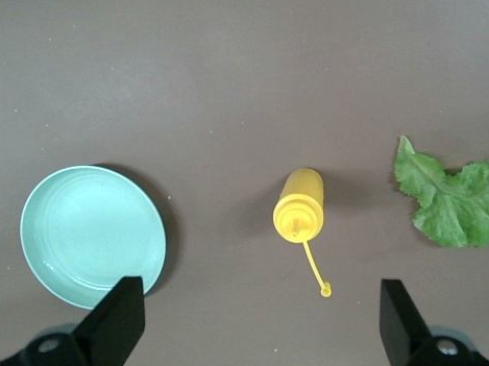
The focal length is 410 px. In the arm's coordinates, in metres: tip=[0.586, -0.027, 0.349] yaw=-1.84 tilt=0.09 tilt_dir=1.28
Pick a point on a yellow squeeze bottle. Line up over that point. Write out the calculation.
Yellow squeeze bottle: at (297, 213)
Where the gripper would land: (307, 157)
Gap right in the picture ≈ -0.002 m
Gap up in the picture ≈ -0.027 m
Picture right, in the arm's axes = (cos(yaw), sin(yaw)) = (cos(-1.84), sin(-1.84)) = (-0.266, -0.964)
Picture up, in the arm's axes = (-sin(yaw), cos(yaw)) = (0.964, -0.266)
Move = gap right · picture right + gap up · picture up = -0.002 · (-0.266, -0.964) + (-0.027) · (0.964, -0.266) = (-0.025, 0.009) m
Target = tip + move = (0.586, -0.027) + (-0.025, 0.009) = (0.561, -0.018) m
Length of the move = √((-0.025)² + 0.009²) = 0.027 m
Lined up to begin with (within 0.02 m)? 0.027 ≥ 0.02, so no
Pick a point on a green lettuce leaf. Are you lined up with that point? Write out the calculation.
Green lettuce leaf: at (464, 206)
Where the gripper would land: (307, 157)
Gap right in the picture ≈ 0.194 m
Gap up in the picture ≈ -0.060 m
Picture right, in the arm's axes = (cos(yaw), sin(yaw)) = (cos(-1.84), sin(-1.84)) = (-0.266, -0.964)
Picture up, in the arm's axes = (-sin(yaw), cos(yaw)) = (0.964, -0.266)
Move = gap right · picture right + gap up · picture up = 0.194 · (-0.266, -0.964) + (-0.060) · (0.964, -0.266) = (-0.109, -0.171) m
Target = tip + move = (0.586, -0.027) + (-0.109, -0.171) = (0.477, -0.198) m
Length of the move = √((-0.109)² + (-0.171)²) = 0.203 m
Lined up (within 0.02 m)? 0.203 ≥ 0.02, so no
